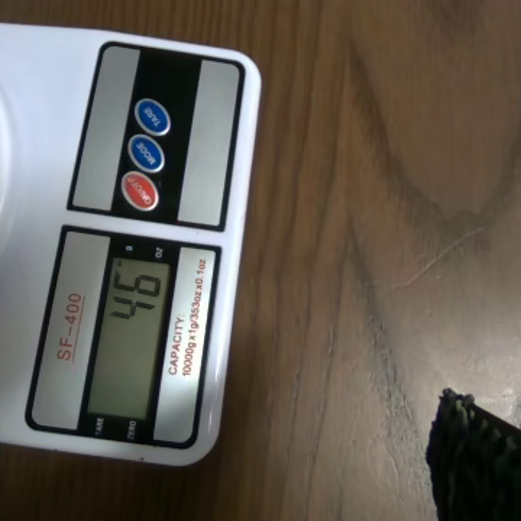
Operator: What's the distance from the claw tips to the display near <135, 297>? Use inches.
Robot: Approx. 2.9 in.
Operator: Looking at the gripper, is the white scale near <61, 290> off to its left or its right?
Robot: Left.
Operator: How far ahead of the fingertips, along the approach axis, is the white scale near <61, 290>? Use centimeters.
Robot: Approx. 6.8 cm.
